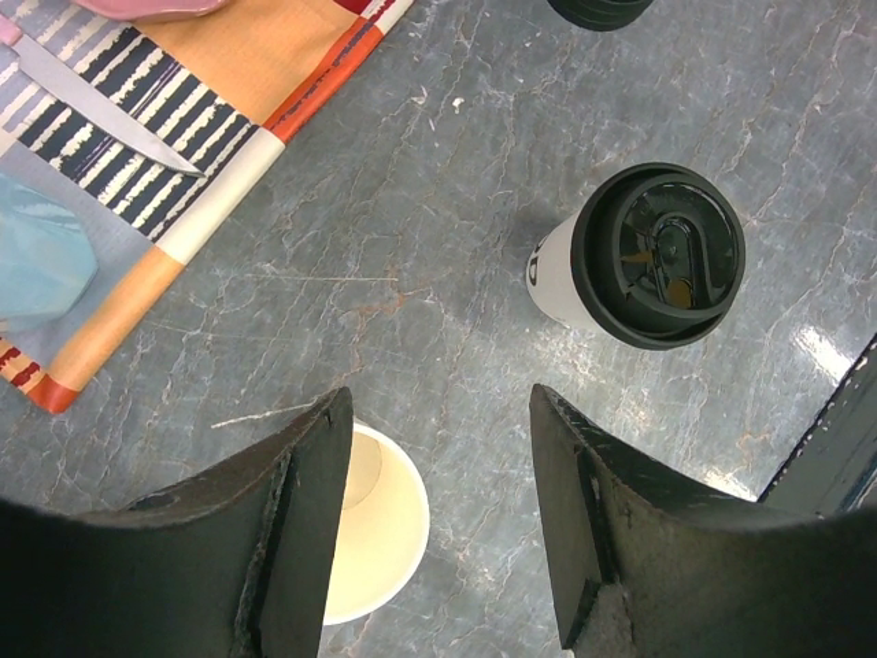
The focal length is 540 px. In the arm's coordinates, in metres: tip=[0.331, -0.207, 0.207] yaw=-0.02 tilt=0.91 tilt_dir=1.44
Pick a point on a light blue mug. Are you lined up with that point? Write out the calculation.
Light blue mug: pixel (47, 257)
Spot straight below the gripper: (397, 368)
Offset right in the picture ≈ -0.161 m
Offset up in the picture ≈ 0.054 m
Picture right, in the arm's axes = (cos(yaw), sin(yaw)) = (cos(-0.02), sin(-0.02)) = (1.000, -0.020)
Picture up, in the arm's axes = (-sin(yaw), cos(yaw)) = (0.020, 1.000)
Move = offset right × picture right + offset up × picture up = -0.161 × (1.000, -0.020) + 0.054 × (0.020, 1.000) = (-0.160, 0.057) m
New position = tip + move = (0.331, -0.207) + (-0.160, 0.057) = (0.171, -0.150) m
Length of the move = √((-0.160)² + 0.057²) = 0.170 m
Lined up (within 0.02 m)? 0.170 ≥ 0.02, so no
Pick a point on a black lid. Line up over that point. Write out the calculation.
Black lid: pixel (659, 257)
Spot straight below the gripper: (397, 368)
Offset right in the picture ≈ 0.112 m
Offset up in the picture ≈ 0.054 m
Picture right, in the arm's axes = (cos(yaw), sin(yaw)) = (cos(-0.02), sin(-0.02)) = (1.000, -0.020)
Picture up, in the arm's axes = (-sin(yaw), cos(yaw)) = (0.020, 1.000)
Move = offset right × picture right + offset up × picture up = 0.112 × (1.000, -0.020) + 0.054 × (0.020, 1.000) = (0.113, 0.052) m
New position = tip + move = (0.331, -0.207) + (0.113, 0.052) = (0.444, -0.155) m
Length of the move = √(0.113² + 0.052²) = 0.124 m
Lined up already (within 0.02 m)? 0.124 ≥ 0.02, so no
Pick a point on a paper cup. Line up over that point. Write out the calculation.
Paper cup: pixel (385, 510)
Spot straight below the gripper: (397, 368)
Offset right in the picture ≈ -0.010 m
Offset up in the picture ≈ -0.074 m
Picture right, in the arm's axes = (cos(yaw), sin(yaw)) = (cos(-0.02), sin(-0.02)) = (1.000, -0.020)
Picture up, in the arm's axes = (-sin(yaw), cos(yaw)) = (0.020, 1.000)
Move = offset right × picture right + offset up × picture up = -0.010 × (1.000, -0.020) + (-0.074) × (0.020, 1.000) = (-0.011, -0.074) m
New position = tip + move = (0.331, -0.207) + (-0.011, -0.074) = (0.320, -0.281) m
Length of the move = √((-0.011)² + (-0.074)²) = 0.075 m
Lined up already (within 0.02 m)? 0.075 ≥ 0.02, so no
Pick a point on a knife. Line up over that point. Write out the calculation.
Knife: pixel (37, 62)
Spot straight below the gripper: (397, 368)
Offset right in the picture ≈ -0.205 m
Offset up in the picture ≈ 0.174 m
Picture right, in the arm's axes = (cos(yaw), sin(yaw)) = (cos(-0.02), sin(-0.02)) = (1.000, -0.020)
Picture up, in the arm's axes = (-sin(yaw), cos(yaw)) = (0.020, 1.000)
Move = offset right × picture right + offset up × picture up = -0.205 × (1.000, -0.020) + 0.174 × (0.020, 1.000) = (-0.202, 0.178) m
New position = tip + move = (0.331, -0.207) + (-0.202, 0.178) = (0.129, -0.029) m
Length of the move = √((-0.202)² + 0.178²) = 0.269 m
Lined up already (within 0.02 m)? 0.269 ≥ 0.02, so no
